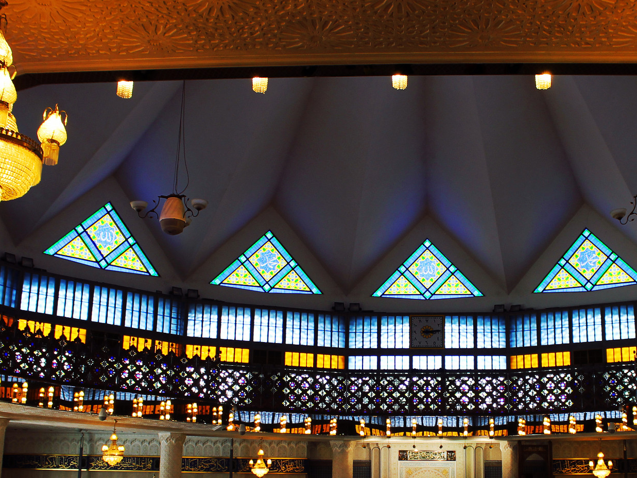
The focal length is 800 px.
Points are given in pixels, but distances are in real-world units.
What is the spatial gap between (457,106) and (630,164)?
6.50m

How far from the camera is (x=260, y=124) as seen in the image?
94.2ft

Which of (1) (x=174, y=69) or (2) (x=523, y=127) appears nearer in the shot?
(1) (x=174, y=69)

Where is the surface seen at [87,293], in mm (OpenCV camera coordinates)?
(-8192, 1958, 29468)

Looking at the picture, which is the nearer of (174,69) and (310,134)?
(174,69)

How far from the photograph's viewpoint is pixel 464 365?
31.9 m

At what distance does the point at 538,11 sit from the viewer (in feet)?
25.2

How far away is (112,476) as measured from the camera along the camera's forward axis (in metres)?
32.4

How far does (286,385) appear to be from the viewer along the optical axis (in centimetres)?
3054

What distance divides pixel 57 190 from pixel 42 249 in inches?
83.7

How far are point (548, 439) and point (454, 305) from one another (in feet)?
21.4

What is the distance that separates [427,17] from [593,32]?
1.70 m

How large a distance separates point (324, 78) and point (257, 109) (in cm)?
279

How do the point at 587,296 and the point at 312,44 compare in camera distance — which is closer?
the point at 312,44

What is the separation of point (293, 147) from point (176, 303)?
752 cm

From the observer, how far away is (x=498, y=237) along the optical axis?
31.4 metres

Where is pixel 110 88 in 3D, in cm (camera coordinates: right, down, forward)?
(-652, -474, 2636)

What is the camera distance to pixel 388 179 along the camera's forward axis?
1215 inches

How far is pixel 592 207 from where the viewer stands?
31.1 metres

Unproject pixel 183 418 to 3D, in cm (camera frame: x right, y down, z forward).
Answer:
(-474, 633, 2858)

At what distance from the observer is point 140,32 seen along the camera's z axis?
27.5ft
